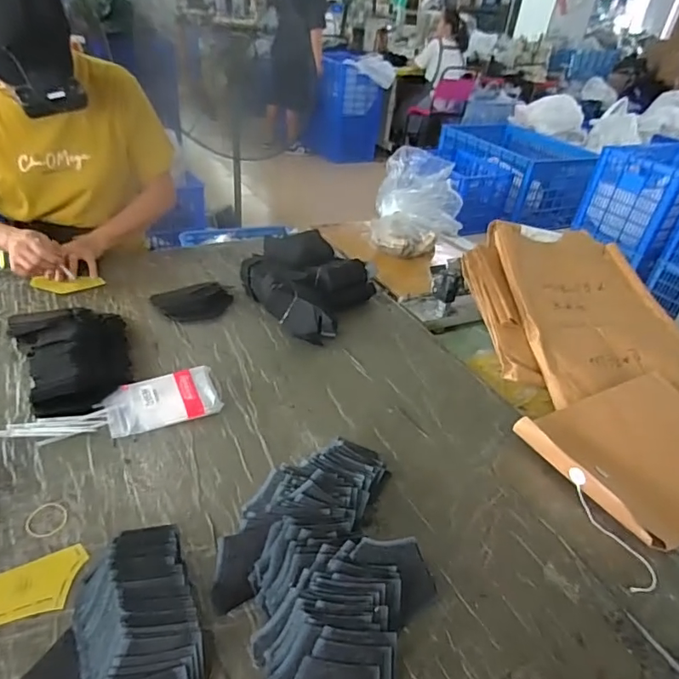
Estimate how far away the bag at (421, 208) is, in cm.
128.8
